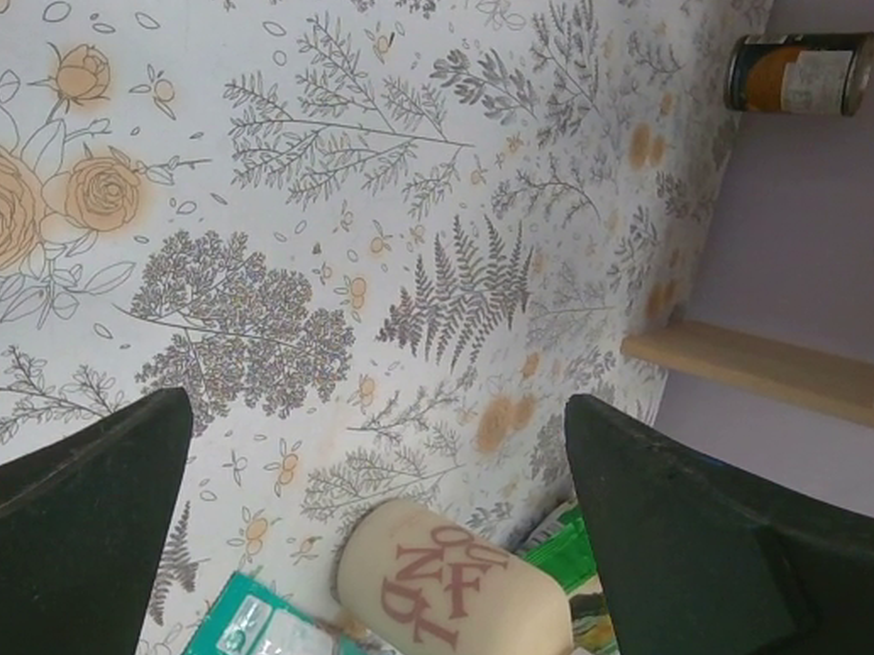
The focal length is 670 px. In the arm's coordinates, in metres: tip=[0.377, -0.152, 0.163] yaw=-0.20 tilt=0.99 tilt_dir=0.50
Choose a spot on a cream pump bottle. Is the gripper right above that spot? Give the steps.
Cream pump bottle: pixel (471, 606)
Where the gripper would land: (81, 293)
Gap right in the image ≈ 0.134 m
Gap up in the image ≈ -0.175 m
Image right, in the arm's axes = (cos(yaw), sin(yaw)) = (cos(-0.20), sin(-0.20)) = (0.980, -0.199)
Image up, in the arm's axes = (-sin(yaw), cos(yaw)) = (0.199, 0.980)
Move = gap right × image right + gap up × image up = 0.134 × (0.980, -0.199) + (-0.175) × (0.199, 0.980) = (0.096, -0.198) m
Target = tip + move = (0.377, -0.152) + (0.096, -0.198) = (0.473, -0.350) m
Length of the move = √(0.096² + (-0.198)²) = 0.220 m
Lined up (within 0.02 m)? 0.220 ≥ 0.02, so no
